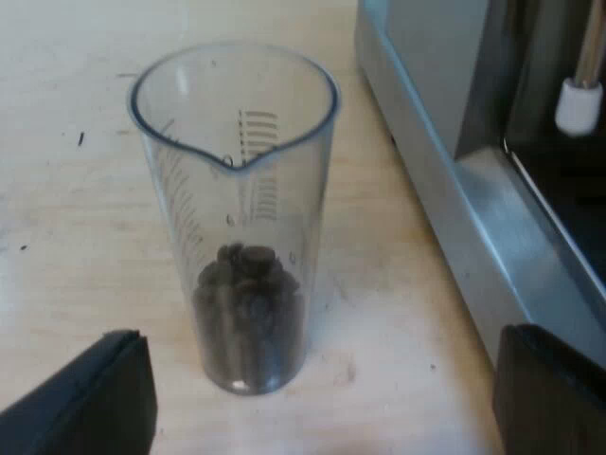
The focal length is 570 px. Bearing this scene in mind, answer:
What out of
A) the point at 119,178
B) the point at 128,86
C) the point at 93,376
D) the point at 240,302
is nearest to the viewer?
the point at 93,376

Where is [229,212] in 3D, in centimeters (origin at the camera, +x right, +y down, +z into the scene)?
(-2.0, -0.7, 14.0)

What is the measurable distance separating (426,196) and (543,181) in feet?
0.175

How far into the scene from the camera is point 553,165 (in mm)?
220

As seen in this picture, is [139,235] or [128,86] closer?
[139,235]

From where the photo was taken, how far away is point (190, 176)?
135mm

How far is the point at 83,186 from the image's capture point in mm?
288

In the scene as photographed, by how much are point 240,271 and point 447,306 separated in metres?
0.115

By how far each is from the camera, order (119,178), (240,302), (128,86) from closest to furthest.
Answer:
1. (240,302)
2. (119,178)
3. (128,86)

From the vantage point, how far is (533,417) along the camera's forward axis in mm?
104

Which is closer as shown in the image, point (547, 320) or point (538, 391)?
point (538, 391)

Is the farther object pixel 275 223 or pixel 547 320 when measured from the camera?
pixel 547 320

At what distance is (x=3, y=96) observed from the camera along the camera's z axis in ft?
1.117

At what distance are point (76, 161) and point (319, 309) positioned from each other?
0.512 feet

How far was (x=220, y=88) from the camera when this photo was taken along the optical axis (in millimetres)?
166

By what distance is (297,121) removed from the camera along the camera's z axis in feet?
0.525

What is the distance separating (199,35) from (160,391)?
0.904 ft

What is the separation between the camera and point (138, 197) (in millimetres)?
283

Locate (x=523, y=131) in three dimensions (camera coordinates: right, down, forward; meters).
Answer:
(0.082, -0.043, 0.223)

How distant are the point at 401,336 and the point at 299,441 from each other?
60 mm

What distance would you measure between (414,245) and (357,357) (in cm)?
6.8

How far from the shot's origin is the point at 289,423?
0.668 feet

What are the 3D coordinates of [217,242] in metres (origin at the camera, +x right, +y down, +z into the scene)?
(-0.024, 0.000, 0.150)
